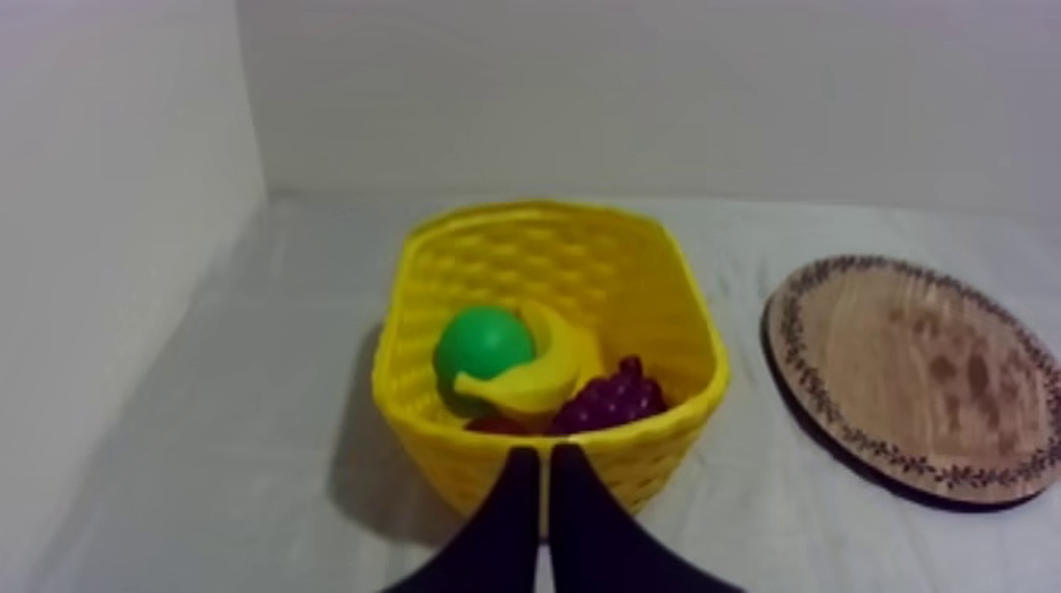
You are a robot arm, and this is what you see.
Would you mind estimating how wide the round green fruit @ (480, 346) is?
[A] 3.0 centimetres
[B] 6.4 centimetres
[B]
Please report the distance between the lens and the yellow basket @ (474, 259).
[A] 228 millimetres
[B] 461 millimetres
[B]
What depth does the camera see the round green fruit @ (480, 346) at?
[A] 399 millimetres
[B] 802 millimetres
[A]
